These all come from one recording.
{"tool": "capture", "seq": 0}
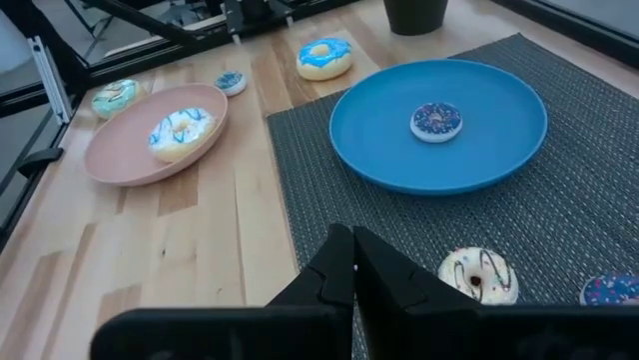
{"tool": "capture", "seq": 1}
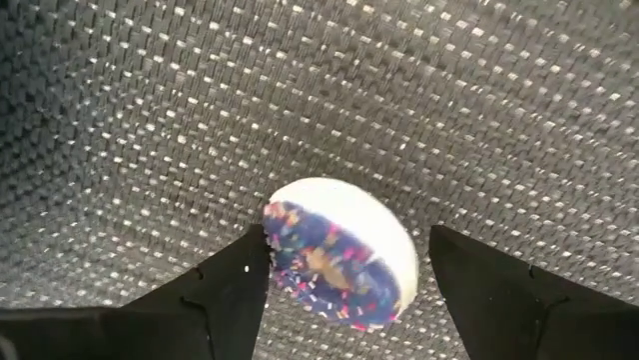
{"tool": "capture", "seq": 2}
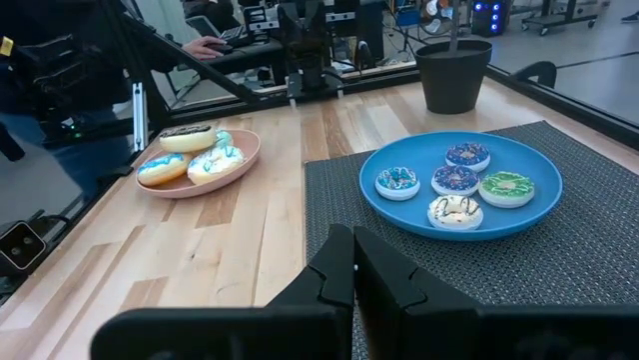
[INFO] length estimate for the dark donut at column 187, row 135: 3.2 inches.
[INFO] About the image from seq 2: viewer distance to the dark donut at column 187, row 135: 18.4 inches.
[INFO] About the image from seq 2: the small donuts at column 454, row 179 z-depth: 13.9 inches.
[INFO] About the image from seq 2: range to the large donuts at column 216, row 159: 17.5 inches.
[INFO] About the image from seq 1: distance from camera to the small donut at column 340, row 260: 3.5 inches.
